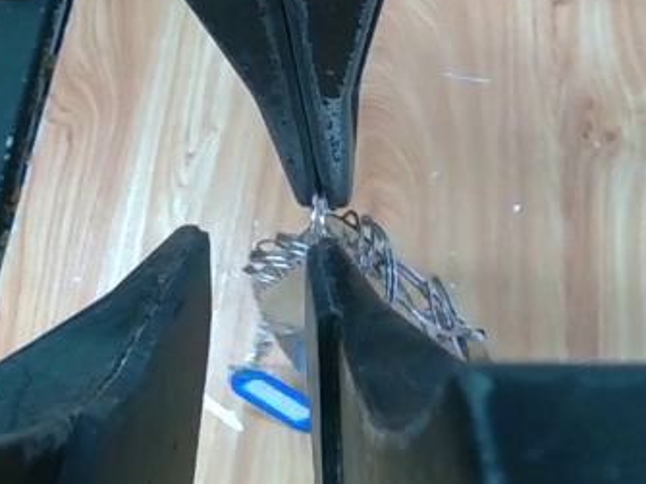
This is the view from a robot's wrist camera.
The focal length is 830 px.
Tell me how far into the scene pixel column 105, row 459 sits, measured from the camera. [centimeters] ~7.3 centimeters.
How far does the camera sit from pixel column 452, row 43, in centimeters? ~41.4 centimeters.
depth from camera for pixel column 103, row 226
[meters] ~0.392 meters.
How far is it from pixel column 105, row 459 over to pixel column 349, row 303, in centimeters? ~4.3 centimeters.
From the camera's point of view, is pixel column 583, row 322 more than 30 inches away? Nope.
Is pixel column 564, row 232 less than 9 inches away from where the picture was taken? Nope.
